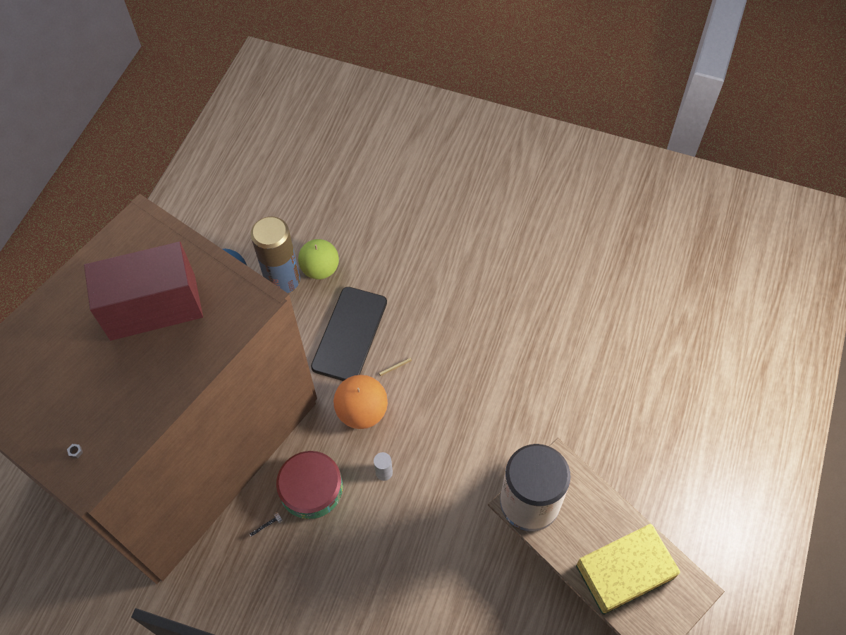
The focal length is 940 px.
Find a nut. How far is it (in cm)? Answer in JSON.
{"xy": [73, 447], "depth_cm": 97.4}
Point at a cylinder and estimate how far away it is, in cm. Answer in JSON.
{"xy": [383, 466], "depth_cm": 122.2}
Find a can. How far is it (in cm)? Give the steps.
Location: (309, 485)
Edge pixels: (297, 454), (322, 515)
Span in the image = √((322 - 297)² + (515 - 454)²) = 66 px
True span ≈ 8.8 cm
Depth = focal length · true span / span in the image = 940 · 8.8 / 66 = 125.3 cm
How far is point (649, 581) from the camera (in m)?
1.088
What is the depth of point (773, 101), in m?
2.725
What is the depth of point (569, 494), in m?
1.168
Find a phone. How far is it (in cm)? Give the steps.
Location: (349, 334)
Edge pixels: (327, 326), (371, 343)
Span in the image = √((371 - 327)² + (343 - 326)²) = 47 px
True span ≈ 7.0 cm
Depth = focal length · true span / span in the image = 940 · 7.0 / 47 = 140.0 cm
